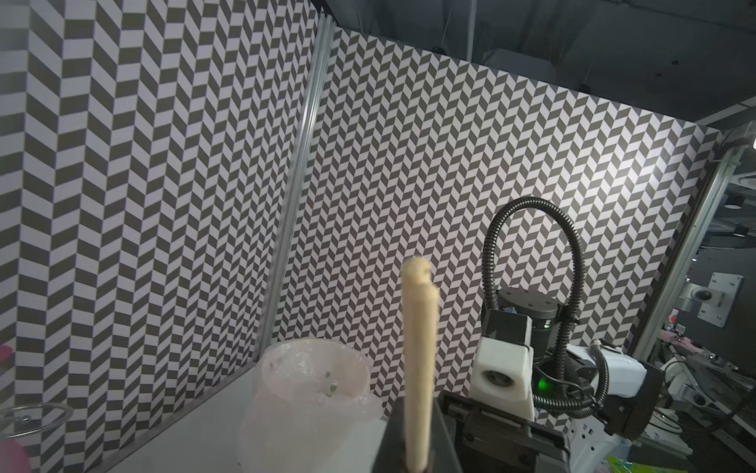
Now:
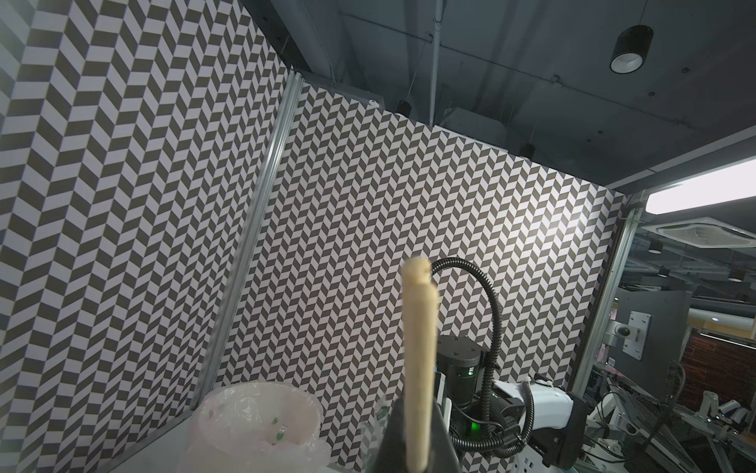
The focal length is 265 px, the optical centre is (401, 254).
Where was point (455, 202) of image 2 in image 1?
[504, 153]
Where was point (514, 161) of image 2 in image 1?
[576, 98]
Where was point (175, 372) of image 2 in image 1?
[237, 328]
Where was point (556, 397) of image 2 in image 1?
[627, 364]
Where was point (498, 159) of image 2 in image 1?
[556, 97]
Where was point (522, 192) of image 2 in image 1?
[585, 135]
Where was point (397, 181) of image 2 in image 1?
[439, 133]
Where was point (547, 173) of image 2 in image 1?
[618, 110]
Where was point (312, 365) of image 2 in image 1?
[357, 324]
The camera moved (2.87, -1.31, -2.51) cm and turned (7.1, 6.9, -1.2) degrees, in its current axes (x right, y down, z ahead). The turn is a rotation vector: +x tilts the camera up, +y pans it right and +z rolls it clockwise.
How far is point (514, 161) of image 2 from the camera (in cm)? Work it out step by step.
In image 1: (576, 98)
Lens distortion: small, but non-square pixels can throw off triangulation
Depth ≈ 72.3 cm
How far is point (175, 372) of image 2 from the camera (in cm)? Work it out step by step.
In image 1: (237, 328)
Lens distortion: small
Corrected for the turn = (237, 328) rotated by (-7.1, -6.9, 1.2) degrees = (178, 369)
Shift in x = 178 − 175 = 3 px, too small to triangulate
Depth ≈ 64.1 cm
